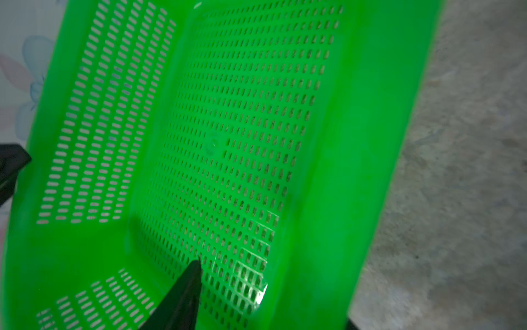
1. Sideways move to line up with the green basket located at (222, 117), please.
Left 1.2 in.
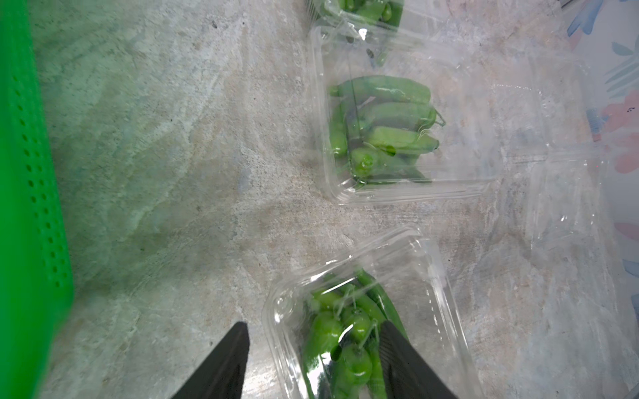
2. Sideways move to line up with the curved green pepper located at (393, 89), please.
Right 2.9 in.
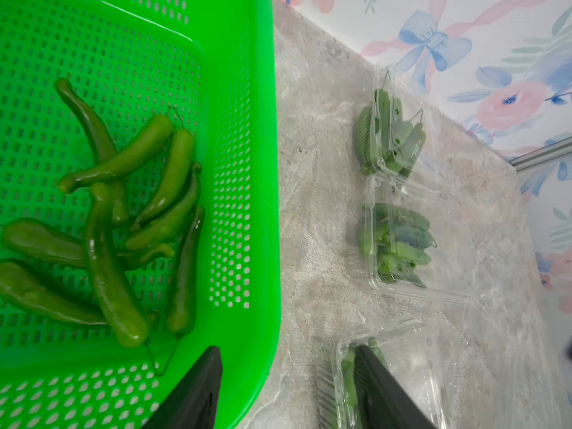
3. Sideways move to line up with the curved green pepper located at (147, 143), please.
Left 4.5 in.
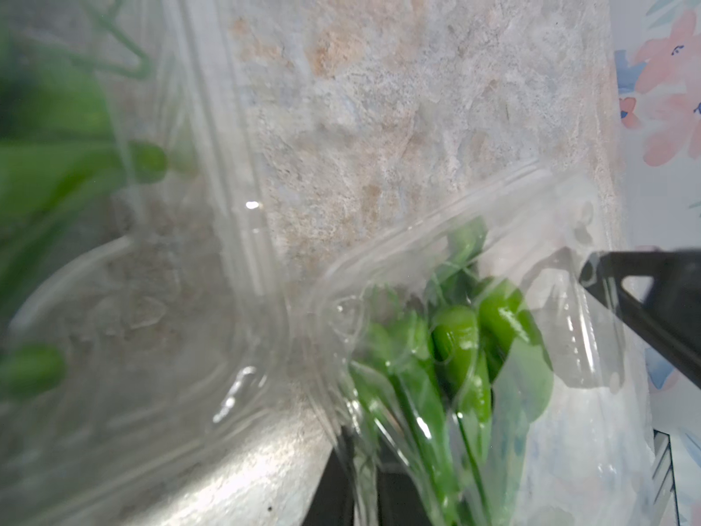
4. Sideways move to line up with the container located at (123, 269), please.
Left 2.9 in.
